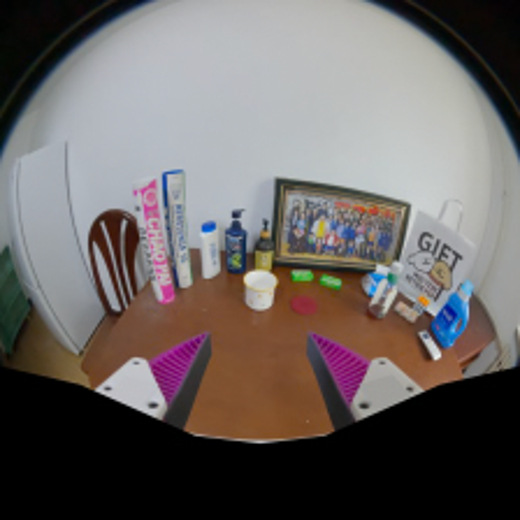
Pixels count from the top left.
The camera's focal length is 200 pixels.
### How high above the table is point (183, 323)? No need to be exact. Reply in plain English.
Point (183, 323) is 0 cm above the table.

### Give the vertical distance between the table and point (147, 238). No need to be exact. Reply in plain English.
Measured up from the table, point (147, 238) is at 23 cm.

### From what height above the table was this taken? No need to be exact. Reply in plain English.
The lens's height over the table is 45 cm.

